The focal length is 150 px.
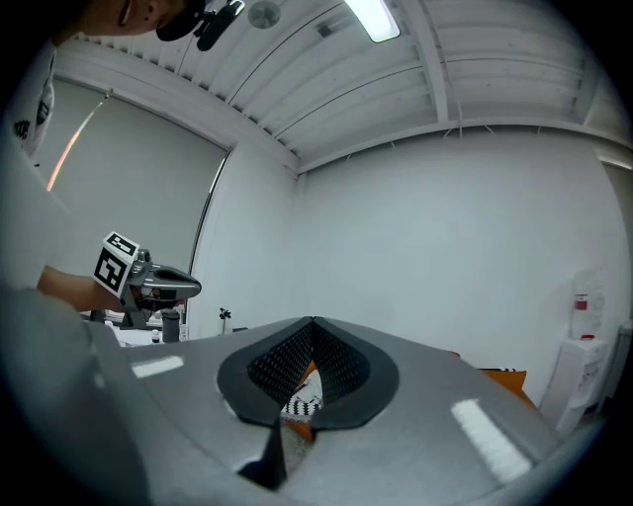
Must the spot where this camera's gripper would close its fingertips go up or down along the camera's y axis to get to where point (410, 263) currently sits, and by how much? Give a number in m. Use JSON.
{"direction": "down", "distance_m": 0.062}

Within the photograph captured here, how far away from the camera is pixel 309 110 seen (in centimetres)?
125.3

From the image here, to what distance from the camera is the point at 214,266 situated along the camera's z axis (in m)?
1.247

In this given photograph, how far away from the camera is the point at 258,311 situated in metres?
1.568

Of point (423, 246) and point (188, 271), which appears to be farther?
point (188, 271)

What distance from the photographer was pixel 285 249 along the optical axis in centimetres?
189.6

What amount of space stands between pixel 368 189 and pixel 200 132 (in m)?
1.975

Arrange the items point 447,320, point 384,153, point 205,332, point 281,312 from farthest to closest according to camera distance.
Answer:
point 281,312 > point 384,153 > point 205,332 > point 447,320

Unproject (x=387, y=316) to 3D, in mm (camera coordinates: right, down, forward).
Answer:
(565, 549, 1085)

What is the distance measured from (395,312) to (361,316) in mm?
291

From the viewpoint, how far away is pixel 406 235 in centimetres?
114.4

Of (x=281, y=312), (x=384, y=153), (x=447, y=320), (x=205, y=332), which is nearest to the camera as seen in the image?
(x=447, y=320)

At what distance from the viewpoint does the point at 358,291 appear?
1.282m

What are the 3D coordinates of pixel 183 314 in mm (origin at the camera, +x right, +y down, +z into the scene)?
(-1220, 601, 1024)

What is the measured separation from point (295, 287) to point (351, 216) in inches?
40.08

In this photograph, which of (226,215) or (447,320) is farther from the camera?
(226,215)

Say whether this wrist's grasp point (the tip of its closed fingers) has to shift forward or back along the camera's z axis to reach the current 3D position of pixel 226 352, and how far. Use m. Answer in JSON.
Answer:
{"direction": "back", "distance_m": 0.050}

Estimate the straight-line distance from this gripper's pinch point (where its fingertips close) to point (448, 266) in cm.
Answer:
126.2

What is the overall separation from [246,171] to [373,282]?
5.785 feet

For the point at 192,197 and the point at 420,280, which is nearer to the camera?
the point at 420,280

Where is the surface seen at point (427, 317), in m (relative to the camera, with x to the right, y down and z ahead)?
(0.819, 0.511, 0.902)

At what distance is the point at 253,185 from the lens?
1.576 m

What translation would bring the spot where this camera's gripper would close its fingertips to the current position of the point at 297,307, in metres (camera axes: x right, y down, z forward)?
(-0.224, 0.623, 1.532)

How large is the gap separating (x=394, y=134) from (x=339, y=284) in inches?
63.60

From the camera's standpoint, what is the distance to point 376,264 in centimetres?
124.4

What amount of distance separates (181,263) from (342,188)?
1889mm

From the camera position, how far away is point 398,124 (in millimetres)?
1164
